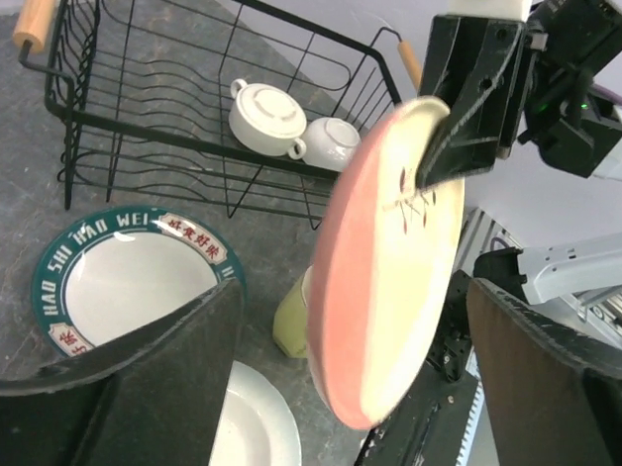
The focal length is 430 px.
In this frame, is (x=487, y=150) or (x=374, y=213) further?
(x=487, y=150)

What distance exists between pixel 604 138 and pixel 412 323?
23.8cm

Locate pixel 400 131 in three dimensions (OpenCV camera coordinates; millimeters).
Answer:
(48, -54, 225)

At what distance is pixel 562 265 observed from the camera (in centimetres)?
49.3

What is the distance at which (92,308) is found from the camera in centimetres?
44.2

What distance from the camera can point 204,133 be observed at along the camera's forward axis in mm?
646

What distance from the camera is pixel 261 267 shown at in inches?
21.97

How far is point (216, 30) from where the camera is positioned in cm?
80.4

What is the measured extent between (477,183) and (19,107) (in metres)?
0.744

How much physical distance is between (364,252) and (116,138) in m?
0.472

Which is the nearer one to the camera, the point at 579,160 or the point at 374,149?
the point at 374,149

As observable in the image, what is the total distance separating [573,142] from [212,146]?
1.085ft

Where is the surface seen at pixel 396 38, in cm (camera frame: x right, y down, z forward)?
(15.7, -35.6, 76.4)

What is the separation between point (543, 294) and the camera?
20.17 inches

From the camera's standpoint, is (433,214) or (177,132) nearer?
(433,214)

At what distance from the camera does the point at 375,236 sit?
21.4 cm

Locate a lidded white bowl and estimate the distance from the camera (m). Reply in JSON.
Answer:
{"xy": [265, 115], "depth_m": 0.614}

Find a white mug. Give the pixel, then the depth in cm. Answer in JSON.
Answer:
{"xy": [335, 140], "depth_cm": 65.0}

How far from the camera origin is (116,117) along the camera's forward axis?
0.591 meters
